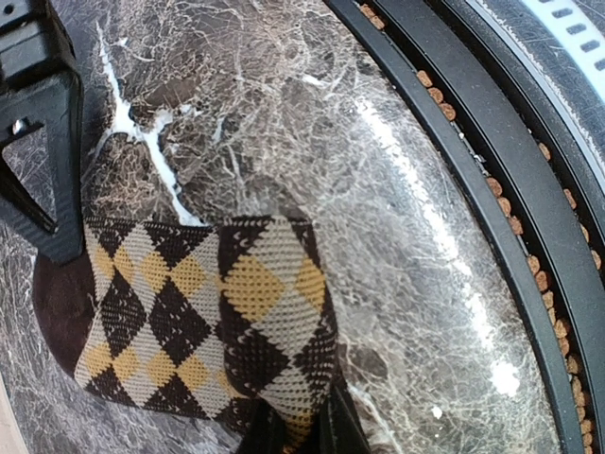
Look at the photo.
**Tell me how far into the scene point (575, 243) sits, measured from the camera.**
90 mm

**Camera-to-point (161, 102) range?**
134 mm

**Where along the depth axis is point (127, 218), counting from the camera?**
129 mm

**Distance between point (575, 243) and point (79, 306) please**
203 mm

**How far from the camera would you say point (133, 234) is?**
116 mm

**From this vantage point, how far off is point (398, 145)?**
110 mm

**From the camera, how far is point (536, 117)?**
101 mm

